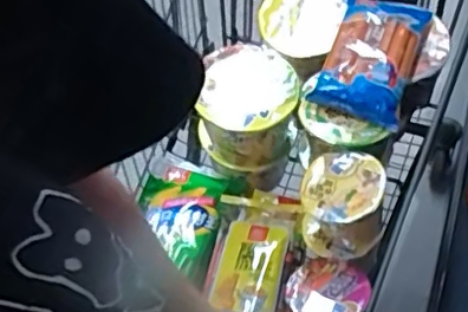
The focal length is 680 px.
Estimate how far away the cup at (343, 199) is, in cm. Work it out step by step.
Endpoints: (345, 151), (345, 260)
True size ≈ 14.1 cm
Size in pixels = 260 − 151 = 109 px
Distance = focal length × true size / size in pixels = 680 × 14.1 / 109 = 88.0 cm
